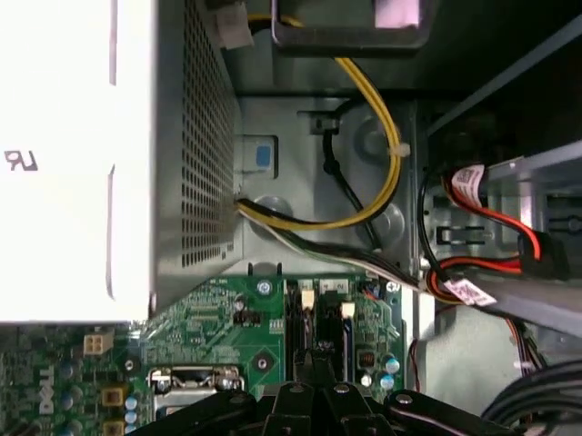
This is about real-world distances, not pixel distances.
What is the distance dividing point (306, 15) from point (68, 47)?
3.40 inches

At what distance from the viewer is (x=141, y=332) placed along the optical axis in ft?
0.667

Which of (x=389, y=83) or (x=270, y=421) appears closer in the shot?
(x=270, y=421)

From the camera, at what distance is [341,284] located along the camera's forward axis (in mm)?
207

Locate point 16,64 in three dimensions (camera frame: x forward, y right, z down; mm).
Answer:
(65, -49, -29)

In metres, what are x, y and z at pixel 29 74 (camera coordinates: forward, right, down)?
(0.065, -0.047, -0.027)

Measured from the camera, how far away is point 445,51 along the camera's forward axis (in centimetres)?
15.9

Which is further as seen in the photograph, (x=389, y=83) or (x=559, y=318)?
(x=389, y=83)

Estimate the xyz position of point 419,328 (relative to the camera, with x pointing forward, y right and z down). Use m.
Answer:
(0.212, 0.077, 0.062)

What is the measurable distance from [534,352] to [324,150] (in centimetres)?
15.1

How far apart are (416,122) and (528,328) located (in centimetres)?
12.7

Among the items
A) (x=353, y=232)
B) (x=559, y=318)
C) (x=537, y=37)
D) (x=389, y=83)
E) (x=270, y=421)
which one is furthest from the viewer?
(x=353, y=232)

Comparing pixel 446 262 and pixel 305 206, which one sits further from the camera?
pixel 305 206

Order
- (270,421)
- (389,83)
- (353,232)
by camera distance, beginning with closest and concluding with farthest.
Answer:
(270,421) → (389,83) → (353,232)

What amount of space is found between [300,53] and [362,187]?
156 mm

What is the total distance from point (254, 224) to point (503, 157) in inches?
5.23

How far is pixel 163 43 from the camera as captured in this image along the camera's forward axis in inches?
2.76

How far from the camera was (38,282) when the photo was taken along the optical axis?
6.4cm

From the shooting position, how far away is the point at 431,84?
0.647 ft

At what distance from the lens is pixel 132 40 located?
65 millimetres

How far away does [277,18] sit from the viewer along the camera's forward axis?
69mm

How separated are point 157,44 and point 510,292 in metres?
0.135

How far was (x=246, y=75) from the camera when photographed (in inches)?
7.47
